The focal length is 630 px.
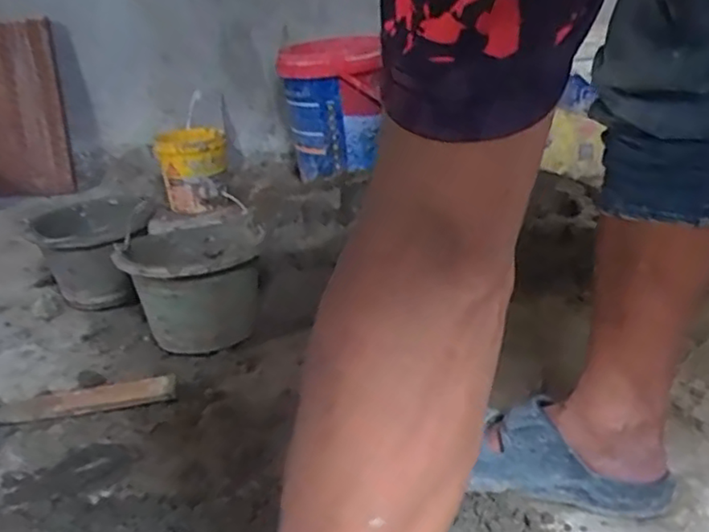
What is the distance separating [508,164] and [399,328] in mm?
79

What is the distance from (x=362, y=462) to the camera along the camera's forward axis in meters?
0.259

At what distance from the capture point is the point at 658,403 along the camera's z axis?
1.992 feet

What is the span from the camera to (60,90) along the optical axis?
2032 mm

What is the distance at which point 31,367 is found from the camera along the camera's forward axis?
933mm

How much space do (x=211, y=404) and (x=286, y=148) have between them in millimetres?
1370

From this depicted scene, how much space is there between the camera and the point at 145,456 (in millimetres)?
742

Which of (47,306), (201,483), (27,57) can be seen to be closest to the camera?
(201,483)

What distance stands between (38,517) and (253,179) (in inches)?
59.61

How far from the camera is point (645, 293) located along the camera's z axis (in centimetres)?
53.6

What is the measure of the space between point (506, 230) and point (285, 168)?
1.856 meters

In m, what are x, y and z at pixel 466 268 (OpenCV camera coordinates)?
(0.047, 0.001, 0.264)

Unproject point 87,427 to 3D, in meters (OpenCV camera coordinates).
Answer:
(-0.336, 0.203, 0.796)

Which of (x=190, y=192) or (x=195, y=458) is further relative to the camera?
(x=190, y=192)

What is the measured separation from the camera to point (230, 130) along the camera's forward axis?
6.720ft

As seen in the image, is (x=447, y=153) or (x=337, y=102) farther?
(x=337, y=102)

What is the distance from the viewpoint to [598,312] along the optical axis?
589 mm

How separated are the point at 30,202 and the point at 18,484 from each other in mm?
1347

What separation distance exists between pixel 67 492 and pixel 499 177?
66.1 cm

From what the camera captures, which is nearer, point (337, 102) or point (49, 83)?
point (337, 102)

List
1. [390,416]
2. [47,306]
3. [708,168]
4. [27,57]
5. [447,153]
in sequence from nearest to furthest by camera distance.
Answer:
1. [447,153]
2. [390,416]
3. [708,168]
4. [47,306]
5. [27,57]

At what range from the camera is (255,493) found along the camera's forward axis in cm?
64.7

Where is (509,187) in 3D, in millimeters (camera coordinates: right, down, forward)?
(60, -30, 245)
